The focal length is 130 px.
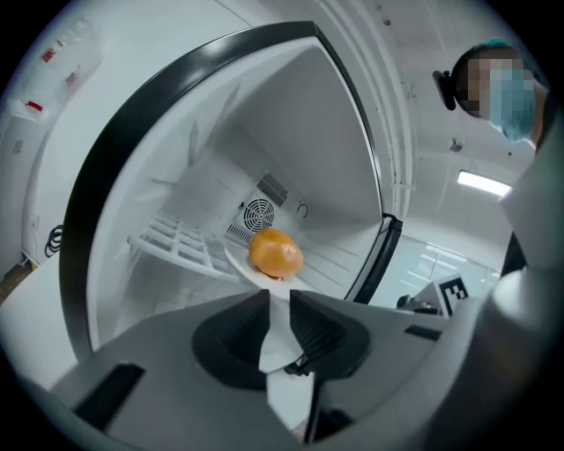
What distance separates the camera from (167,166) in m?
0.070

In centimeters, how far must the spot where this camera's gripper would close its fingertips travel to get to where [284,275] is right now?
4.2

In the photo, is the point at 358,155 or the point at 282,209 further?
the point at 282,209

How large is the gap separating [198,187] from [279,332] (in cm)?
39.7

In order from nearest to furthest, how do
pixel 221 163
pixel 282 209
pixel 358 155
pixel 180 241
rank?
pixel 180 241 < pixel 358 155 < pixel 221 163 < pixel 282 209

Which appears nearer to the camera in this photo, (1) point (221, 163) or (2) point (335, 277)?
(1) point (221, 163)

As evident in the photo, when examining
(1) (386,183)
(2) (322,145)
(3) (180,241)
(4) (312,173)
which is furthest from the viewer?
(1) (386,183)

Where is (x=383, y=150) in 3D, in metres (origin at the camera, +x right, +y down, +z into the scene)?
(1.342, -0.990, 1.352)

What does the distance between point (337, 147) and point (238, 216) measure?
23.5cm

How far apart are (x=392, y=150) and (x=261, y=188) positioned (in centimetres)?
195.7

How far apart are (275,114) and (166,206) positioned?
241 millimetres

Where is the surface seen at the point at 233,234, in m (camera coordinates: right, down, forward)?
(-0.108, 0.021, 0.294)

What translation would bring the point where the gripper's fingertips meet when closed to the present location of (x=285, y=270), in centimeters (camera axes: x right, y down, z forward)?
(-0.3, 0.0, 4.0)

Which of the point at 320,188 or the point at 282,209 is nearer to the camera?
the point at 320,188

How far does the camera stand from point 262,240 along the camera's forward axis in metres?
0.151

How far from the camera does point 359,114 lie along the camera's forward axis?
12.2 cm

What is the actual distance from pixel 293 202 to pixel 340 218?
0.145 meters

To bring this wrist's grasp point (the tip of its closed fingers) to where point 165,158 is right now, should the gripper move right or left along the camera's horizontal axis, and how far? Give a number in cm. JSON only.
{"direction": "left", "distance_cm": 7.4}

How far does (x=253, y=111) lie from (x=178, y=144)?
19.3cm

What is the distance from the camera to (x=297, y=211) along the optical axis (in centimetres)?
39.4

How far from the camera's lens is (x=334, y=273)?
310mm

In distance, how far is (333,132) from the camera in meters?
0.162

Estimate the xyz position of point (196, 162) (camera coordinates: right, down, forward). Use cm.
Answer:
(-15.0, -11.2, 20.0)

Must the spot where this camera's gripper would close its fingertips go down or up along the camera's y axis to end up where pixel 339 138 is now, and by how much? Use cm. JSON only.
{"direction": "up", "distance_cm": 18.1}

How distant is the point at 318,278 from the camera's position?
0.328 meters

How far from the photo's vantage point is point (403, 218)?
2189mm

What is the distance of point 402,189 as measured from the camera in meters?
1.678
